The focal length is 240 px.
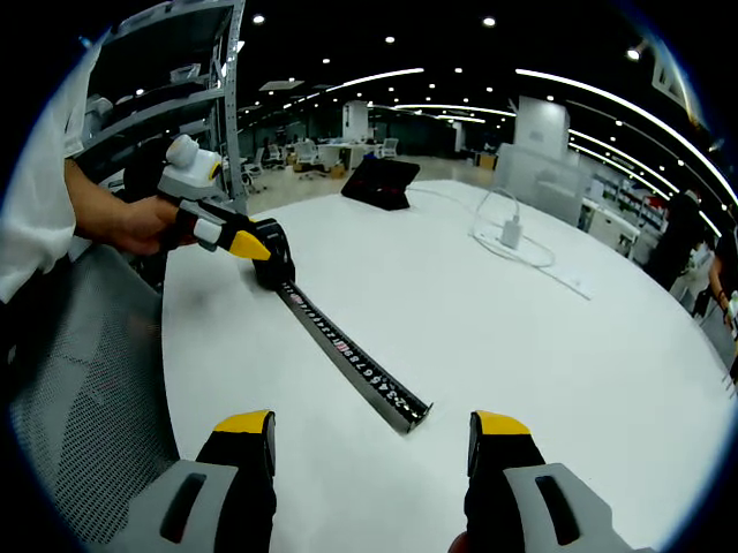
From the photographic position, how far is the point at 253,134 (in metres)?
4.289

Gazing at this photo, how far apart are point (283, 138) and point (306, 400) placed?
626.6 cm

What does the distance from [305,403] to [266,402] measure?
35mm

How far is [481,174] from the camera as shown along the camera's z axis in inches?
164.37

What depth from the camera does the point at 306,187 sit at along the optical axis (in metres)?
3.527

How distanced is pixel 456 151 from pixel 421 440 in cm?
651.3

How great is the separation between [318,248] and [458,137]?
626.6cm

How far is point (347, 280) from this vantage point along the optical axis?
0.333m

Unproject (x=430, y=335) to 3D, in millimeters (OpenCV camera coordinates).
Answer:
(63, 46, 257)

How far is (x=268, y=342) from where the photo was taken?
0.793ft

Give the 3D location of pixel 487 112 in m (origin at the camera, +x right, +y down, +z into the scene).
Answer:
(2.674, -4.224, 4.036)

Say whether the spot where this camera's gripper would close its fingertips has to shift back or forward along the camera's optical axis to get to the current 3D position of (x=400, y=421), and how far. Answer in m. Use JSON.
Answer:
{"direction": "forward", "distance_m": 0.053}

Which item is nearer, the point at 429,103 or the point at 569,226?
the point at 569,226

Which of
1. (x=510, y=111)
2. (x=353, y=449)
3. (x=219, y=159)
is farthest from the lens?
(x=510, y=111)

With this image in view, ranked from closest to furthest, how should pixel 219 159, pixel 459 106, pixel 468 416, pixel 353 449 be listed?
pixel 353 449 < pixel 468 416 < pixel 219 159 < pixel 459 106

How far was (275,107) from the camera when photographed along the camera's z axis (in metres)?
4.165

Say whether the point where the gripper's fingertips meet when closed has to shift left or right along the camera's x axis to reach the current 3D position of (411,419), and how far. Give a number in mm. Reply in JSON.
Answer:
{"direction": "right", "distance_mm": 26}

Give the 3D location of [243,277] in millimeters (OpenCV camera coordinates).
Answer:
(-197, -26, 339)

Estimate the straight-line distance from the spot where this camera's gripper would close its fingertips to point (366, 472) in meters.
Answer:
0.072

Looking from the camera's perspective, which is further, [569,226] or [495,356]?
[569,226]

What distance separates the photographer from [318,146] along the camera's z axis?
3957 millimetres

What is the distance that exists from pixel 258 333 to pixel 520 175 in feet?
3.896

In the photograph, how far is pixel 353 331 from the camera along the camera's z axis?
0.259m

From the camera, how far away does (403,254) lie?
1.303 feet

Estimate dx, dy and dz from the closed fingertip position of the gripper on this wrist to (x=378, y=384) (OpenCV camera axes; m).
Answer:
(0.002, 0.015, 0.071)

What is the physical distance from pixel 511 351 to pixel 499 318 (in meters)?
0.055

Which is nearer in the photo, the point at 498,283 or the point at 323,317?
the point at 323,317
